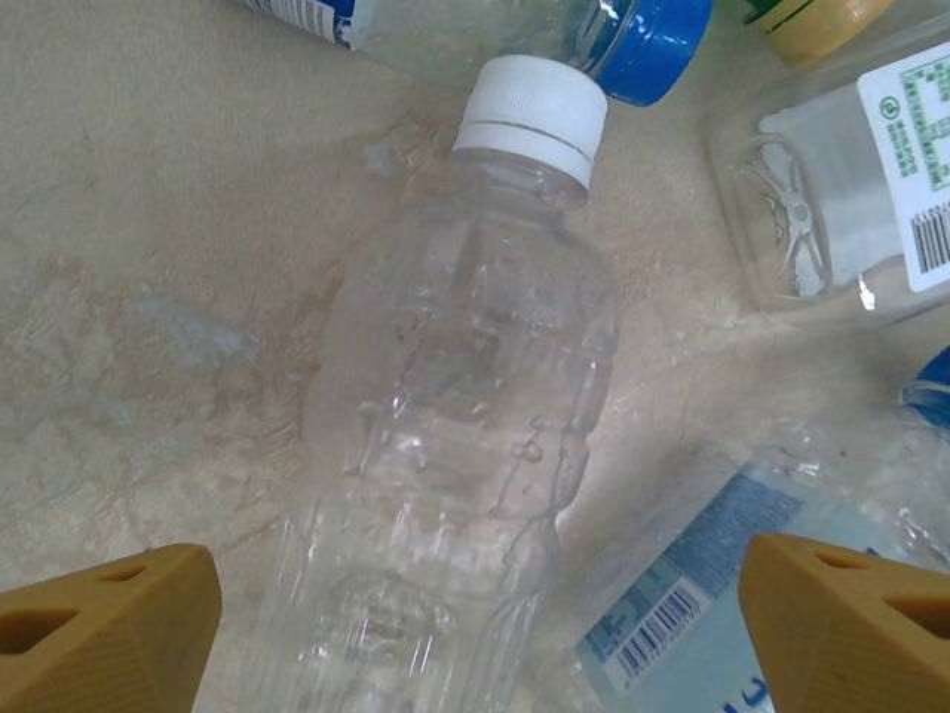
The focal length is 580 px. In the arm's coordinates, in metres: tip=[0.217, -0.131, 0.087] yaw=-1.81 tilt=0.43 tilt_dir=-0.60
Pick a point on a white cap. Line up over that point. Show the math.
White cap: at (539, 110)
Where the gripper would land: (433, 459)
Offset right in the image ≈ 0.017 m
Offset up in the image ≈ 0.081 m
Image right, in the arm's axes = (cos(yaw), sin(yaw)) = (cos(-1.81), sin(-1.81)) = (-0.237, -0.972)
Image up, in the arm's axes = (-sin(yaw), cos(yaw)) = (0.972, -0.237)
Move = offset right × image right + offset up × image up = 0.017 × (-0.237, -0.972) + 0.081 × (0.972, -0.237) = (0.075, -0.036) m
Goal = tip + move = (0.217, -0.131) + (0.075, -0.036) = (0.292, -0.167) m
Length of the move = √(0.075² + (-0.036)²) = 0.083 m
Already lined up (within 0.02 m)? 0.083 ≥ 0.02, so no
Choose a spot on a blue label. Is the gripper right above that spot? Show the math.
Blue label: at (671, 646)
Where the gripper would land: (433, 459)
Offset right in the image ≈ 0.057 m
Offset up in the image ≈ -0.042 m
Image right, in the arm's axes = (cos(yaw), sin(yaw)) = (cos(-1.81), sin(-1.81)) = (-0.237, -0.972)
Image up, in the arm's axes = (-sin(yaw), cos(yaw)) = (0.972, -0.237)
Move = offset right × image right + offset up × image up = 0.057 × (-0.237, -0.972) + (-0.042) × (0.972, -0.237) = (-0.054, -0.045) m
Goal = tip + move = (0.217, -0.131) + (-0.054, -0.045) = (0.163, -0.176) m
Length of the move = √((-0.054)² + (-0.045)²) = 0.070 m
Lined up (within 0.02 m)? 0.070 ≥ 0.02, so no
